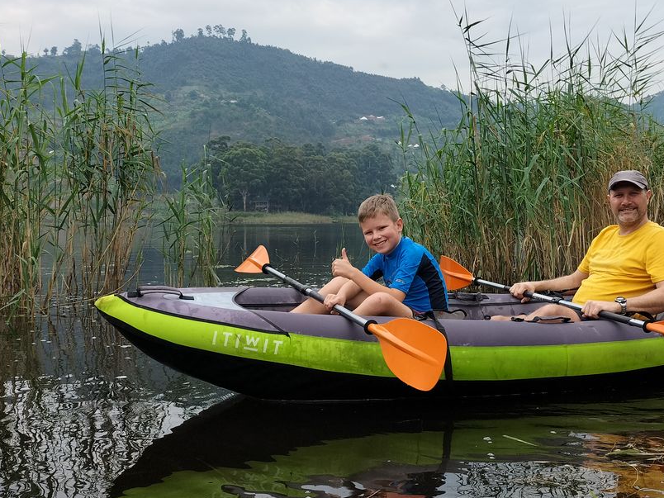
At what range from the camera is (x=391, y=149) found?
59052 mm

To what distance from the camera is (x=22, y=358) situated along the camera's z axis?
528cm

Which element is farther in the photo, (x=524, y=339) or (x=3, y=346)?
(x=3, y=346)

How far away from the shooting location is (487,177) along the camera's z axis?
6.53 m

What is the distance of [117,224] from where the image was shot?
6.87 m

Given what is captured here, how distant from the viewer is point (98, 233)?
695 cm

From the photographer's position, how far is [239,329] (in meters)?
3.89

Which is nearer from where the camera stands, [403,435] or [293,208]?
[403,435]

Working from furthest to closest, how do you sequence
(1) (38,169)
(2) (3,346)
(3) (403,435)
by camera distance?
(1) (38,169) > (2) (3,346) > (3) (403,435)

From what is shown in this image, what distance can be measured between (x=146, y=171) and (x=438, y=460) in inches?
175

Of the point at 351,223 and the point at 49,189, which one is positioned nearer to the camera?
the point at 49,189

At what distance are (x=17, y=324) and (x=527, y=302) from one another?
400 centimetres

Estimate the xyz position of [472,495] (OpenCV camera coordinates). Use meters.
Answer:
(0.53, 0.93, 2.88)

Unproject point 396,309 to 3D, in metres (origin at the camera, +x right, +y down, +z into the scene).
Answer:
(0.36, 0.33, 4.23)

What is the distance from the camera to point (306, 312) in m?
4.53

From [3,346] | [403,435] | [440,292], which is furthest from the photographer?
[3,346]

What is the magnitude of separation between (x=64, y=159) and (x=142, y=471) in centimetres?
397

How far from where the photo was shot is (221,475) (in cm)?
316

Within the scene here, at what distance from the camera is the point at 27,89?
6311 mm

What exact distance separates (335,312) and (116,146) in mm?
3277

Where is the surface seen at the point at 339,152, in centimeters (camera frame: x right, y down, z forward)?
(48, -629, 5039)

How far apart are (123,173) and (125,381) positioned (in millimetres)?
2589

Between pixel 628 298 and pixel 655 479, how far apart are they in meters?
1.75
